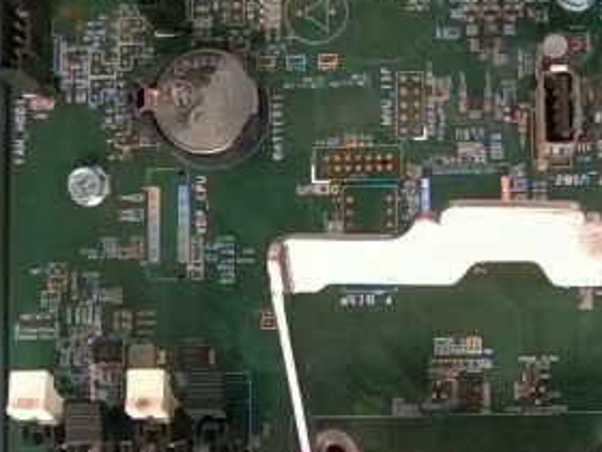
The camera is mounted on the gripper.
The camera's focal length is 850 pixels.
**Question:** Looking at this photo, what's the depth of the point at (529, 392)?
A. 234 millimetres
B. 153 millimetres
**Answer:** B.

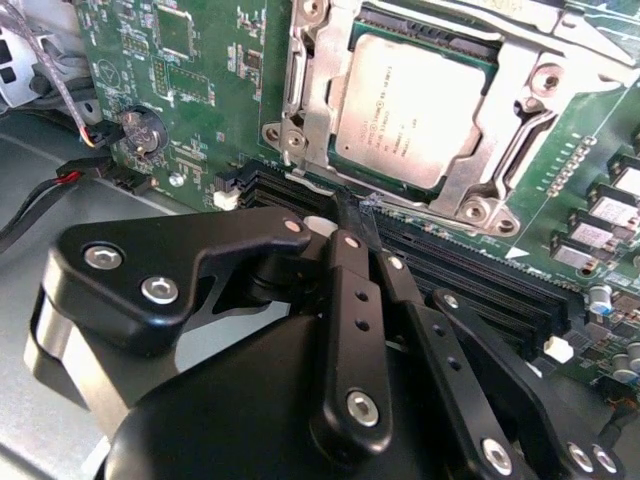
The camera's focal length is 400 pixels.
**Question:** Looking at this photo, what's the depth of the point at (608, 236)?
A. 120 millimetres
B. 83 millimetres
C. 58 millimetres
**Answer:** A.

